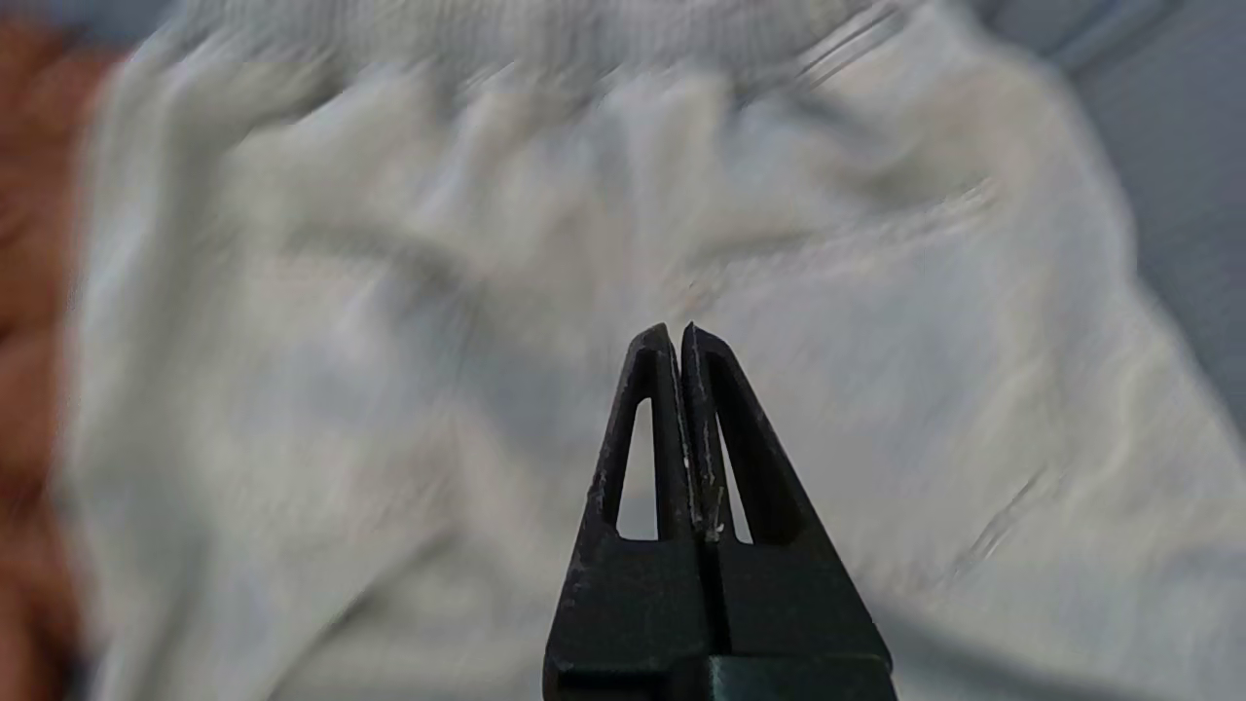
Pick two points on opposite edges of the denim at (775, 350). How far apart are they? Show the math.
True size ≈ 50.7 cm
Edge pixels: (68, 350), (1189, 350)
Size in the image = 1189 - 68 = 1121 px
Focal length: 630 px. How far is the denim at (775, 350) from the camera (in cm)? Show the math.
Depth = focal length × true size / size in the image = 630 × 50.7 / 1121 = 28.5 cm
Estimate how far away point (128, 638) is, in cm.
32.1
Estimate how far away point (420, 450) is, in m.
0.289
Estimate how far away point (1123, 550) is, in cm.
26.5
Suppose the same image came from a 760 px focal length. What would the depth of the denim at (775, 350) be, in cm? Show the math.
Depth = focal length × true size / size in the image = 760 × 50.7 / 1121 = 34.4 cm
